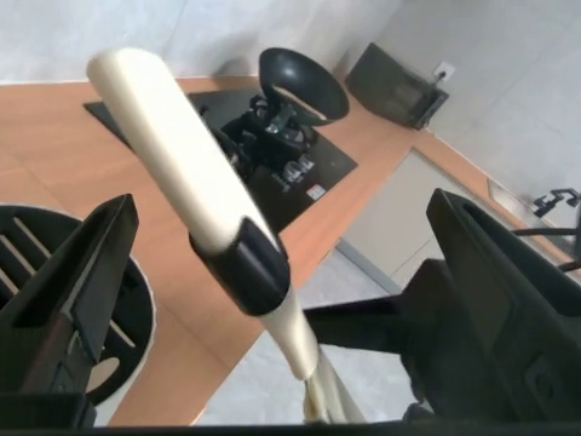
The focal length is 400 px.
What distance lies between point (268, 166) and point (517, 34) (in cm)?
153.3

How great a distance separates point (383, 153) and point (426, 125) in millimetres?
749

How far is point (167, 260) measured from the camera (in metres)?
0.528

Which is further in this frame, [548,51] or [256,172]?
[548,51]

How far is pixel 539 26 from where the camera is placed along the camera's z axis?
1725 mm

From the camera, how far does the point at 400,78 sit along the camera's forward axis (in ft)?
5.249

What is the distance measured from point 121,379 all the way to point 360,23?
1.687 metres

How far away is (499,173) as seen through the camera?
1962mm

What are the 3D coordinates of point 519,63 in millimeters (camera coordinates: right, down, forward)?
(994, -674, 1794)

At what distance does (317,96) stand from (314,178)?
0.270 meters

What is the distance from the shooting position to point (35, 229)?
0.720 feet

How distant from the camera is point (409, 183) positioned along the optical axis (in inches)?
72.72

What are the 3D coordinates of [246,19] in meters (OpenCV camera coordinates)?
(-0.110, -0.483, 0.949)

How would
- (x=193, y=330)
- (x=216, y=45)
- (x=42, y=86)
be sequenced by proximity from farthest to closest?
1. (x=216, y=45)
2. (x=42, y=86)
3. (x=193, y=330)

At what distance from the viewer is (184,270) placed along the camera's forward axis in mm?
535

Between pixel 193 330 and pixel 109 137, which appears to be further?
pixel 109 137

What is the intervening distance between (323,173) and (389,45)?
128.3 centimetres

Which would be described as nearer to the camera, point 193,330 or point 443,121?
point 193,330

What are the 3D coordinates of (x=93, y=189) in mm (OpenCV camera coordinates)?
(-285, -42, 543)

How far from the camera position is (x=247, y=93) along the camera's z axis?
1.033 meters

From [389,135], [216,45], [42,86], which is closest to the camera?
[42,86]

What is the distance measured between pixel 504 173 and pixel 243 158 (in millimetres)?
1609

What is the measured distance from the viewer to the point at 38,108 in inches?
23.59
